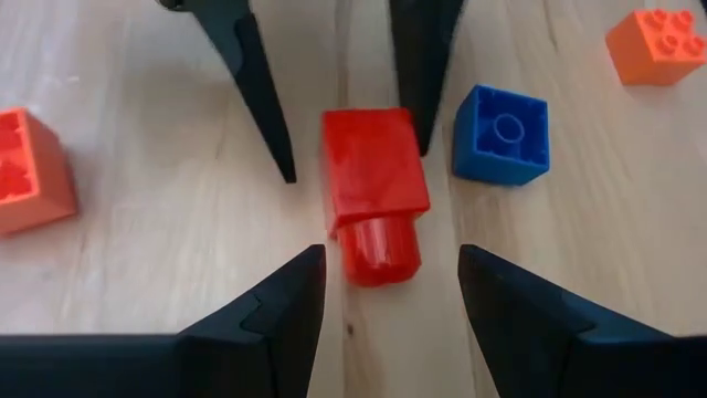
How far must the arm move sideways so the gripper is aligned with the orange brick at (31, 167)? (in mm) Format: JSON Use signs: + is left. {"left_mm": 108}
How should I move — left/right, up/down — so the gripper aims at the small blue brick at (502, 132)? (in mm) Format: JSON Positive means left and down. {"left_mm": -50, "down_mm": -32}
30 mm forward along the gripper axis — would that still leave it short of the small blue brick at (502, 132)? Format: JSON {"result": true}
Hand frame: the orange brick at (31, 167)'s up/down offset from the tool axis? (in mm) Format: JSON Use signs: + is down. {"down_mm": -29}
